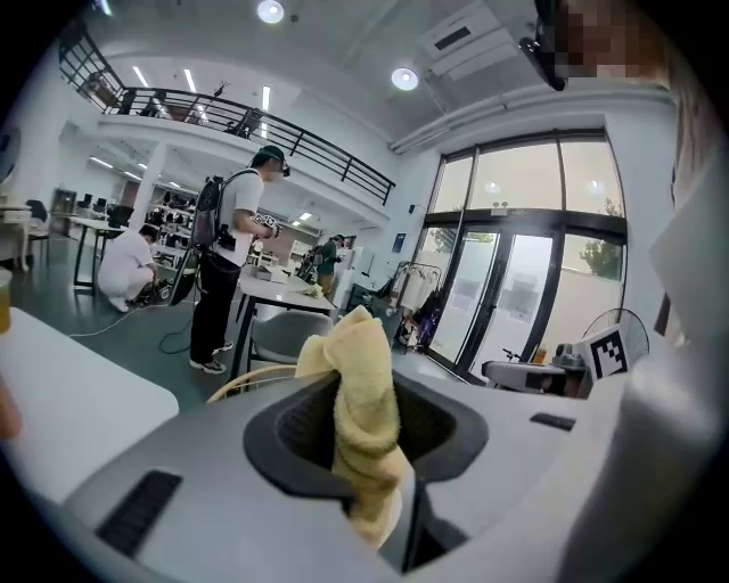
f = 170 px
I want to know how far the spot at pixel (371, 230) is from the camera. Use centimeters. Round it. Approx. 502 cm
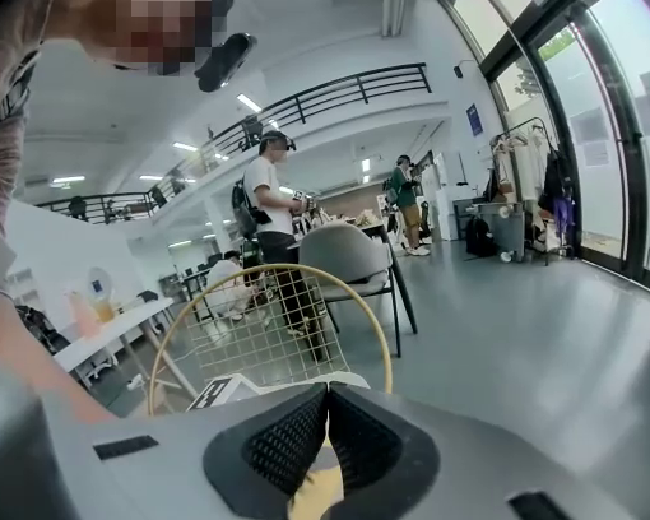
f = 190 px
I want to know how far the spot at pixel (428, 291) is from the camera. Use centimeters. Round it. Approx. 169 cm
